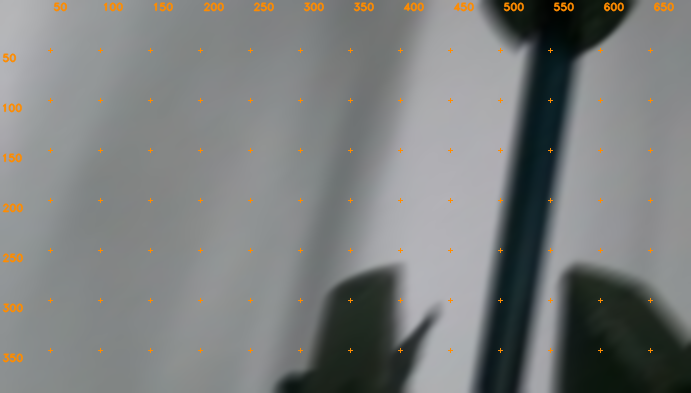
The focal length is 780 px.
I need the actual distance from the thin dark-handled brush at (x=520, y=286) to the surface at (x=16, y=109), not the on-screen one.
That's roughly 19.3cm.
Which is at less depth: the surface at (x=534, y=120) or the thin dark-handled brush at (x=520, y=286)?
The thin dark-handled brush at (x=520, y=286), by the look of it.
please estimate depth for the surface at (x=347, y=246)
22.6cm from the camera.
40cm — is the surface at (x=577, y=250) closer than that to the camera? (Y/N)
Y
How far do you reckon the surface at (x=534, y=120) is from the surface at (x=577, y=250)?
Somewhere around 11.4cm.
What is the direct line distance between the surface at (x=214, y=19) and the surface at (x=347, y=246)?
roughly 8.6cm
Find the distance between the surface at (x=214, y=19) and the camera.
The camera is 25.6cm from the surface at (x=214, y=19).
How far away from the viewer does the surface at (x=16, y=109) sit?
The camera is 24.5cm from the surface at (x=16, y=109).
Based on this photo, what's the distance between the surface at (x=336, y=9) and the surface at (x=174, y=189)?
7.7cm or so.
